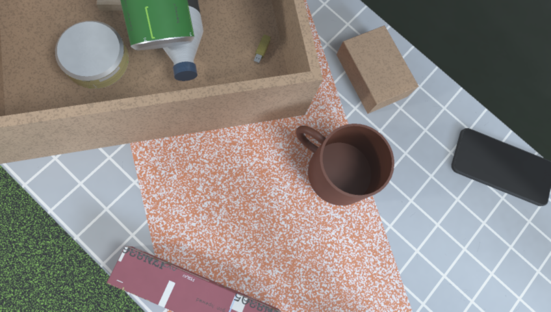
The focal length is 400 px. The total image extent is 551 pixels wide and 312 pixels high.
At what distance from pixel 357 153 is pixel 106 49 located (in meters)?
0.358

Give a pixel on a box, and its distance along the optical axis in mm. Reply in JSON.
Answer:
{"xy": [376, 69], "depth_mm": 550}

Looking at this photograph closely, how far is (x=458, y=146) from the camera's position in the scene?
0.572 m

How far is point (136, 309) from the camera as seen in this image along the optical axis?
3.499ft

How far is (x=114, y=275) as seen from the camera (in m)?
0.458

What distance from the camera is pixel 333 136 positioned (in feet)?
1.669

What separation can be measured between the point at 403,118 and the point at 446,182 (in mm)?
107

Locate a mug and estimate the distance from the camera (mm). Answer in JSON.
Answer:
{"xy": [347, 163], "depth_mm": 552}

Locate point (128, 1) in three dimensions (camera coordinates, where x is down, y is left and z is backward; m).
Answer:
(-0.167, 0.159, -0.437)

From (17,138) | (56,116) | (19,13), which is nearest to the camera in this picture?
(56,116)

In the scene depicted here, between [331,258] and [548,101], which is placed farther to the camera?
[548,101]

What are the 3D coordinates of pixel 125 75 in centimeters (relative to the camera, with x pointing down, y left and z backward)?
(-11.0, 20.5, -55.1)

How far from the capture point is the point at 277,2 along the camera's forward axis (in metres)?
0.560

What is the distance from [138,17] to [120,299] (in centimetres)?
86.4

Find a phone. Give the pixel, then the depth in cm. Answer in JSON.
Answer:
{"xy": [503, 167], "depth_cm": 57.0}

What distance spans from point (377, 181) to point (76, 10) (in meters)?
0.475

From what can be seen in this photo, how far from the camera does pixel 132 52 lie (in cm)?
56.0

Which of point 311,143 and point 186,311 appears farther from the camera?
point 311,143

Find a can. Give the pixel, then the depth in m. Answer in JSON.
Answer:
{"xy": [91, 54], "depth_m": 0.516}

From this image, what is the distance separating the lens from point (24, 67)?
0.539 meters

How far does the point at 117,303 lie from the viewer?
1065 millimetres
